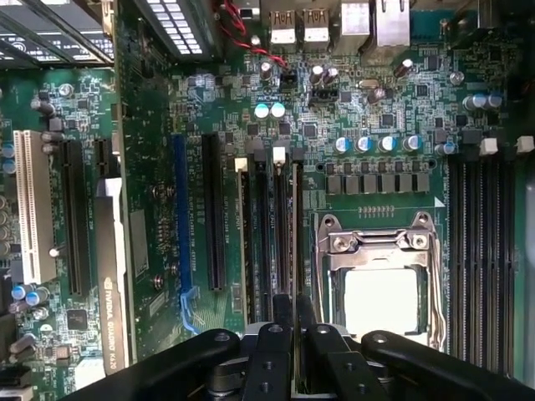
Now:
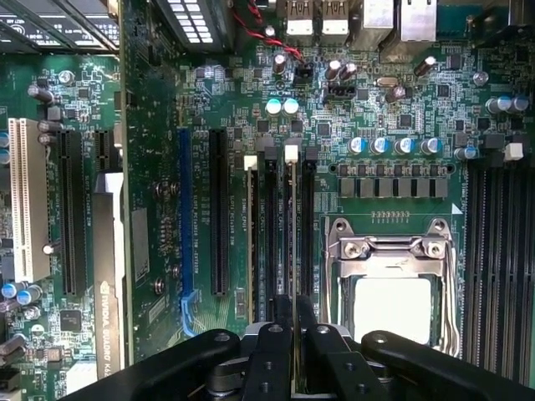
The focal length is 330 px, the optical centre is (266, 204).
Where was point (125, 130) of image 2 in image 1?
[122, 139]
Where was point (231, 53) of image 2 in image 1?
[221, 61]
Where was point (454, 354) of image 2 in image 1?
[441, 340]
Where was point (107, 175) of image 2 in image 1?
[107, 181]
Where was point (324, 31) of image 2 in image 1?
[306, 39]
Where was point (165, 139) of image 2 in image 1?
[160, 146]
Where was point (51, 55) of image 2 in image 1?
[51, 70]
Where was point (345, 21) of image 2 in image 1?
[326, 29]
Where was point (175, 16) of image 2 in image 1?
[165, 31]
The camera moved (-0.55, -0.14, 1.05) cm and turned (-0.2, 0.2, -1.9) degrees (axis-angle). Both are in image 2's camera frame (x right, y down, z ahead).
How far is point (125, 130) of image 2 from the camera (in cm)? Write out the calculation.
In image 1: (122, 139)
Lens distortion: small
Corrected for the turn = (122, 139) rotated by (0.2, -0.2, 1.9) degrees = (123, 133)
Shift in y = 133 - 130 = 3 px, too small to triangulate
Estimated depth ≈ 11.2 cm
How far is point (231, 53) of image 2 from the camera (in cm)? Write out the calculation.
In image 1: (221, 61)
Lens distortion: small
Corrected for the turn = (221, 61) rotated by (0.2, -0.2, 1.9) degrees = (225, 58)
Shift in x = 225 - 231 = -6 px, too small to triangulate
Estimated depth ≈ 17.9 cm
